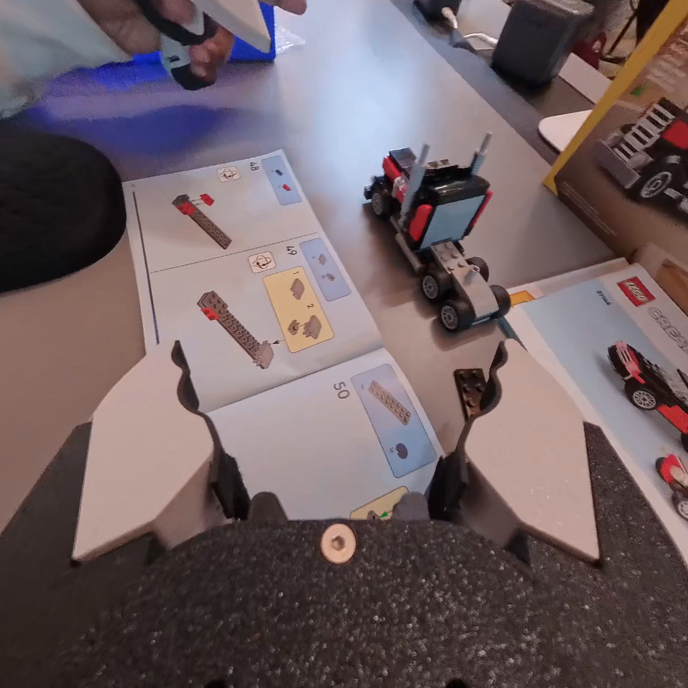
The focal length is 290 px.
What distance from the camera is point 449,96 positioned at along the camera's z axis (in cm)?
31.5

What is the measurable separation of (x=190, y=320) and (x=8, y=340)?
95 mm

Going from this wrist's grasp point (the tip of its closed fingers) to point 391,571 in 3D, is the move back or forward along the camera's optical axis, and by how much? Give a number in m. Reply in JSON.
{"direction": "back", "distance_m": 0.098}

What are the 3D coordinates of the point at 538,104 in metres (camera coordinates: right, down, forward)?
(0.216, -0.266, 0.321)

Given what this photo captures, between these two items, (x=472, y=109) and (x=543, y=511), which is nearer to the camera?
(x=543, y=511)

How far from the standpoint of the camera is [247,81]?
0.29 meters

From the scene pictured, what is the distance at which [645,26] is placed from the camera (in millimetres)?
1236

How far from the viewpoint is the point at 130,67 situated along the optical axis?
0.29m

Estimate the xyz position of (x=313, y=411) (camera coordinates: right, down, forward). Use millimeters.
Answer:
(-16, 36, 153)

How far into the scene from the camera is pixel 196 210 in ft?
0.69

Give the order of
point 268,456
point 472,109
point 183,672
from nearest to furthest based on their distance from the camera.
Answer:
point 183,672
point 268,456
point 472,109

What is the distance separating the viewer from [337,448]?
146mm

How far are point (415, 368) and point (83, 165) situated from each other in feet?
0.86

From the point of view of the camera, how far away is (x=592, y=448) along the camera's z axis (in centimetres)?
7.2

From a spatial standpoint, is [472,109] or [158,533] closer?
[158,533]

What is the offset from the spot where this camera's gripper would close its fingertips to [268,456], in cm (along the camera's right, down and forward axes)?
(-3.5, 6.4, -0.2)

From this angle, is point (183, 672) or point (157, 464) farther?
point (157, 464)

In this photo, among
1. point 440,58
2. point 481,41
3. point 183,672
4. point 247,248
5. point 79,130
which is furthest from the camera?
point 481,41

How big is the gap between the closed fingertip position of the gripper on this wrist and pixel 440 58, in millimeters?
417

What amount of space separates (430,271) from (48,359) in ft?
0.73

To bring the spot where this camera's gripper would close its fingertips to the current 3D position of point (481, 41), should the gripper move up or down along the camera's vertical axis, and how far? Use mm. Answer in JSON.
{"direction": "up", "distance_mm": 393}

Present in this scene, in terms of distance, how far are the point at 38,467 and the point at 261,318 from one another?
12.4 centimetres

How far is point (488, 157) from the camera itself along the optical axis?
0.27 m

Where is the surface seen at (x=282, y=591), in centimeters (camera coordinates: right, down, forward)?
(-0.9, 3.8, 4.4)

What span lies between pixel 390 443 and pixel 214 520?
0.09 metres

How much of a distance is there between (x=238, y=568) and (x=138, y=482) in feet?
0.11

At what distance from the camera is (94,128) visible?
9.58 inches
